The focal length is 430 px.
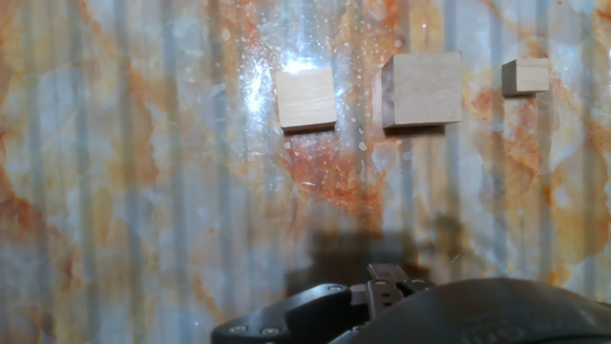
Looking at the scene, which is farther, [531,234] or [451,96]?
[531,234]

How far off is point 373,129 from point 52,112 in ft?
1.027

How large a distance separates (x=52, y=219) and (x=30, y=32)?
18.1 cm

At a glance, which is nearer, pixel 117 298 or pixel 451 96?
pixel 451 96

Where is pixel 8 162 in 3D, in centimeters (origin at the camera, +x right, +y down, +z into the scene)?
(-29.6, -1.1, 42.2)

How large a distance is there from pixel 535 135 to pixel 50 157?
475 mm

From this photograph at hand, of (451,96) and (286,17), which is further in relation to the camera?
(286,17)

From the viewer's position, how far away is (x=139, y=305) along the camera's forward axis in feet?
1.416

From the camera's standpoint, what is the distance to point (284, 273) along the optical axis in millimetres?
431

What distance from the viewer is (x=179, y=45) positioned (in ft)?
1.372

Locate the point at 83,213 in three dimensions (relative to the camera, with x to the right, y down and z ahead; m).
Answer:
(-0.224, 0.039, 0.426)

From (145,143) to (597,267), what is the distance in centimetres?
46.5

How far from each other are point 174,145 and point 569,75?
39.2cm

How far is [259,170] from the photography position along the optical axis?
42.5 centimetres

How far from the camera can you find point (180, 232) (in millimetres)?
427

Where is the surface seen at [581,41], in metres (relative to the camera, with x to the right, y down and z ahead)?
(0.263, -0.129, 0.422)

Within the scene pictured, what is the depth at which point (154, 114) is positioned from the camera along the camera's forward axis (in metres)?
0.421

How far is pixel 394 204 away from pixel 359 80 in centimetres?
12.7

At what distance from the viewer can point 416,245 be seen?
431 mm

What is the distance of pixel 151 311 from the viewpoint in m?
0.432

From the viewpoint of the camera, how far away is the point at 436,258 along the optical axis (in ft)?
1.417
